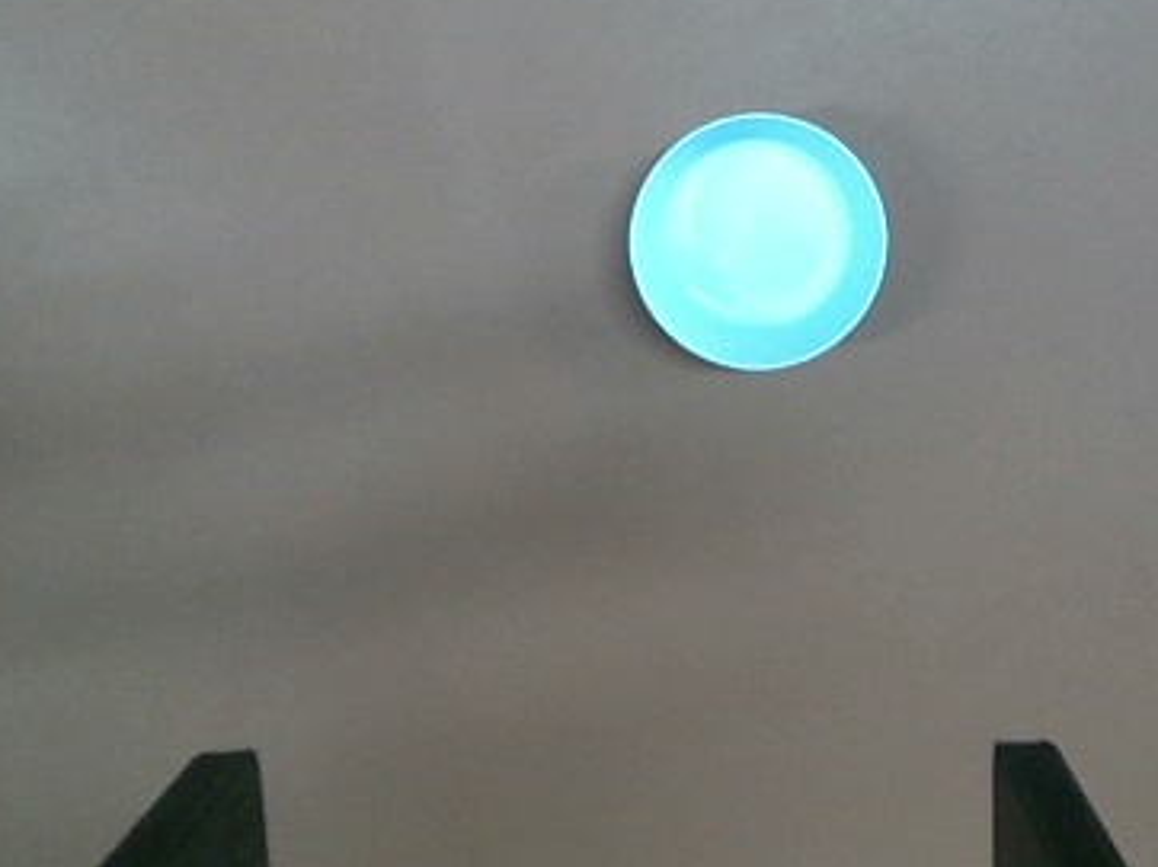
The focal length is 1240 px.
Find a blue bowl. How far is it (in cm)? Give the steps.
Pixel: (756, 215)
Endpoints: (667, 151), (848, 332)
Apparent size = √((848 - 667)² + (332 - 151)²) = 256 px
Real size ≈ 12.3 cm
Depth = focal length × real size / apparent size = 1240 × 12.3 / 256 = 59.6 cm
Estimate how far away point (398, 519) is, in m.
0.653
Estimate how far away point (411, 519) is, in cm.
65.3
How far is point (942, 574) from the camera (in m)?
0.650
